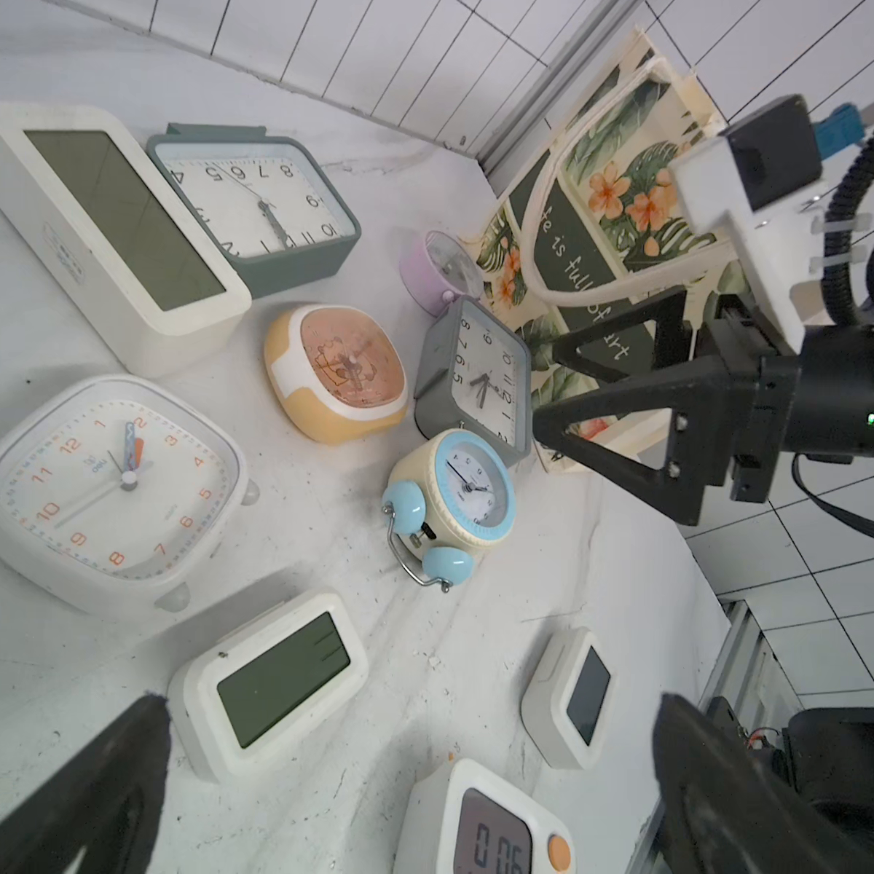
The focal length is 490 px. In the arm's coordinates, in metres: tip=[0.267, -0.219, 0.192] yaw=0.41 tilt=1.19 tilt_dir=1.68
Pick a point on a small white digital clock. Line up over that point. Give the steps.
Small white digital clock: pixel (272, 693)
Spot straight below the gripper: (149, 769)
Offset right in the image ≈ 0.038 m
Offset up in the image ≈ 0.028 m
Image right, in the arm's axes = (cos(yaw), sin(yaw)) = (cos(0.41), sin(0.41)) = (0.917, 0.399)
Image up, in the arm's axes = (-sin(yaw), cos(yaw)) = (-0.399, 0.917)
Move = offset right × image right + offset up × image up = 0.038 × (0.917, 0.399) + 0.028 × (-0.399, 0.917) = (0.024, 0.041) m
Goal = tip + move = (0.267, -0.219) + (0.024, 0.041) = (0.291, -0.178) m
Distance to move = √(0.024² + 0.041²) = 0.048 m
Lined up before moving (within 0.02 m)? 0.048 ≥ 0.02, so no
